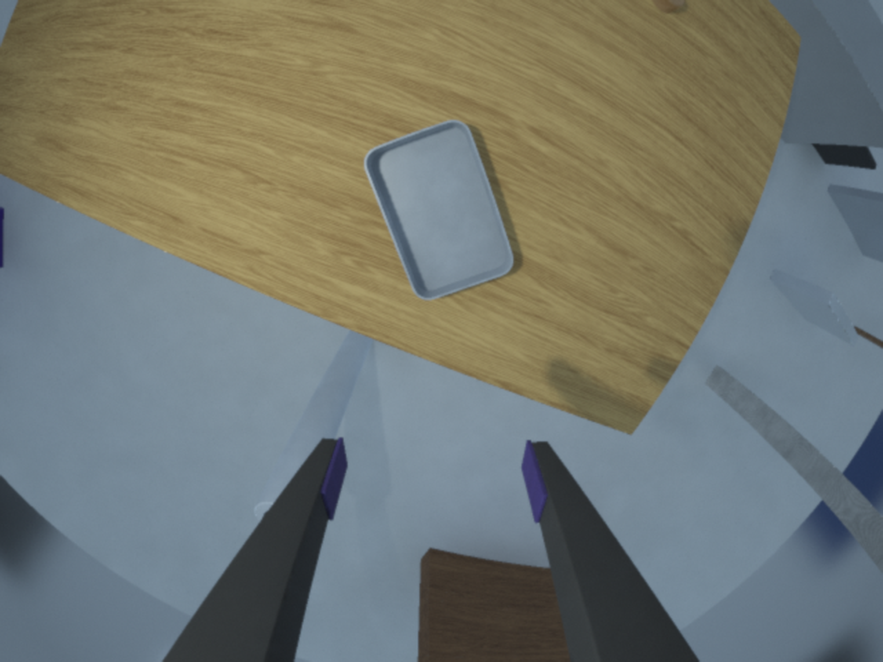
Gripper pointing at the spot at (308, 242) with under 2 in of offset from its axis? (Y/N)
N.
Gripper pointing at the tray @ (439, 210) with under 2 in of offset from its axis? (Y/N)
N.
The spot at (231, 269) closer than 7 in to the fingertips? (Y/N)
N.
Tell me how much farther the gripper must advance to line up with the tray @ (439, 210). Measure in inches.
Around 10.8 in.
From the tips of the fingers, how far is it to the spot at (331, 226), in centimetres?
Around 30.4 cm.
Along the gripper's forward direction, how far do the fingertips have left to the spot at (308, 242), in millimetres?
Around 277 mm.
